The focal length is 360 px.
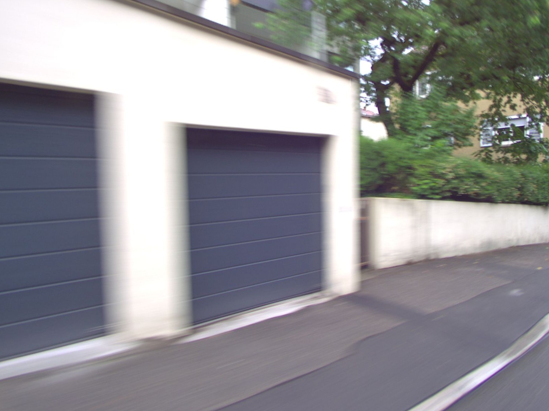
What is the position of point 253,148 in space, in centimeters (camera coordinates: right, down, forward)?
(-26, -70, 467)

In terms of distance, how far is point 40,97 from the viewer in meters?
3.29

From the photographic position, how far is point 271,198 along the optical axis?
16.0 ft

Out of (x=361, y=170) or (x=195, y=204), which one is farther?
(x=361, y=170)

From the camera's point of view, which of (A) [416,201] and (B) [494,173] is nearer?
(A) [416,201]

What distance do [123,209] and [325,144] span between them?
9.82 feet

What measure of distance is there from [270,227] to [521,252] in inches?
342

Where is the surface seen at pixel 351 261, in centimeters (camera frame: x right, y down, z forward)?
(155, 108, 720)

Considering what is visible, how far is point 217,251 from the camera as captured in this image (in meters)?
4.45

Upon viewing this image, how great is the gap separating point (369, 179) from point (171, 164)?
609 cm

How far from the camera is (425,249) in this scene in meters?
8.02

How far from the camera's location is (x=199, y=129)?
13.9ft

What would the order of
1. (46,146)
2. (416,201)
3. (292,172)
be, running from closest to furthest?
(46,146) < (292,172) < (416,201)

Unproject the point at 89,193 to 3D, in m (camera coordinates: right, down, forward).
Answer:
(-1.73, -0.11, 3.54)

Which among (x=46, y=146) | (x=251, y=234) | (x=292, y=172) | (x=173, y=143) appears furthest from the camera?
(x=292, y=172)

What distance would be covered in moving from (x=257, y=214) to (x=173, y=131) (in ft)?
4.68

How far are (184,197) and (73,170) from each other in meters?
1.13

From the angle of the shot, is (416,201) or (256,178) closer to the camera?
(256,178)

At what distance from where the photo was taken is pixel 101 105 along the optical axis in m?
3.58

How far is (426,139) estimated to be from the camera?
8.85 metres

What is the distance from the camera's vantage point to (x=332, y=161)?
5.34m

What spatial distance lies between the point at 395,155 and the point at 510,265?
11.5 ft

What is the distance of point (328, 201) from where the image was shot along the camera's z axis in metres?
5.43
